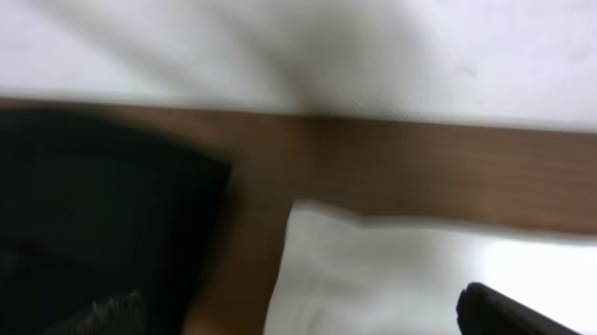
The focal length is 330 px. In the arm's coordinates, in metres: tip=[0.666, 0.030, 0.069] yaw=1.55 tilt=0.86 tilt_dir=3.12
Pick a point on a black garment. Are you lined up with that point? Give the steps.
Black garment: pixel (97, 196)
Going straight down, the gripper lands at: (297, 311)
Offset right in the picture ≈ -0.104 m
Offset up in the picture ≈ 0.055 m
Picture right, in the arm's axes = (cos(yaw), sin(yaw)) = (cos(1.55), sin(1.55)) = (0.021, 1.000)
Picture up, in the arm's axes = (-sin(yaw), cos(yaw)) = (-1.000, 0.021)
Move = offset right × picture right + offset up × picture up = -0.104 × (0.021, 1.000) + 0.055 × (-1.000, 0.021) = (-0.057, -0.103) m
Target = tip + move = (0.666, 0.030) + (-0.057, -0.103) = (0.609, -0.073) m
Distance to move = √((-0.057)² + (-0.103)²) = 0.118 m
Lined up (within 0.02 m)? 0.118 ≥ 0.02, so no
